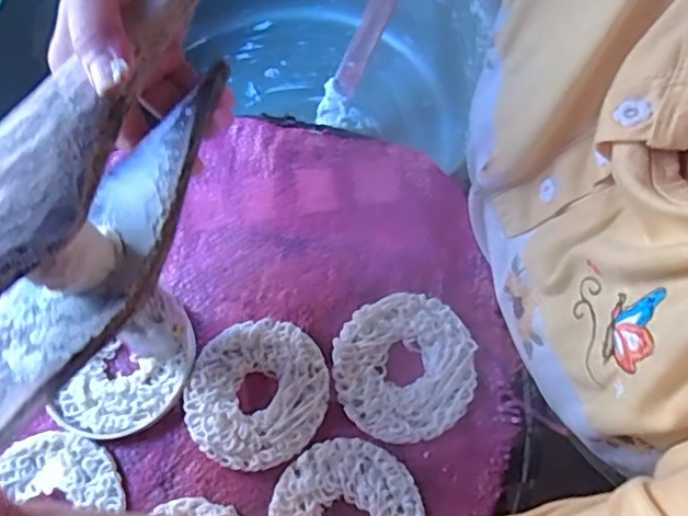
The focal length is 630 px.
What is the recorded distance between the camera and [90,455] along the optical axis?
0.348 metres

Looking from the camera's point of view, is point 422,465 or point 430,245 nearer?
point 422,465

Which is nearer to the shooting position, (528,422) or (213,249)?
(528,422)

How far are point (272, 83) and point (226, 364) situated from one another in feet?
1.239

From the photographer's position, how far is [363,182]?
0.405m

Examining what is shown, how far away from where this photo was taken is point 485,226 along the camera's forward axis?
1.143 feet

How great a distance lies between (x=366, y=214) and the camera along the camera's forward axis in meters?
0.399

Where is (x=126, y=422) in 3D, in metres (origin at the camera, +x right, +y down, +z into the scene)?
(-0.120, 0.090, 0.352)

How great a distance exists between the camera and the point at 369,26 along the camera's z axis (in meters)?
0.548

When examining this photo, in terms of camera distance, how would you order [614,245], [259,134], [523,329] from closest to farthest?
[614,245], [523,329], [259,134]

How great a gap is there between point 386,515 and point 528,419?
0.091 m

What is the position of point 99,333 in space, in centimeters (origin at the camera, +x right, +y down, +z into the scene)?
(-10.6, 3.3, 27.7)

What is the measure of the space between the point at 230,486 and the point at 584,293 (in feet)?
0.686

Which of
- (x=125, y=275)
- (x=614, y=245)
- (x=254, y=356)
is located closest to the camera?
(x=614, y=245)

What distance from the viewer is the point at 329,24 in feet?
2.206

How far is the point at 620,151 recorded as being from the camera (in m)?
0.234

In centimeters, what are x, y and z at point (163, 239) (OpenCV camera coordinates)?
(-8.4, -0.9, 29.5)

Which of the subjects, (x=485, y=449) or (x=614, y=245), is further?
(x=485, y=449)

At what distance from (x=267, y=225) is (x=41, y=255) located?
7.01 inches

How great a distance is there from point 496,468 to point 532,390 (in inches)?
1.81

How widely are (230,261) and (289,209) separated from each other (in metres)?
0.050

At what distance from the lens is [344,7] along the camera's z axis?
2.167 feet

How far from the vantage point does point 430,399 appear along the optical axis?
0.346m
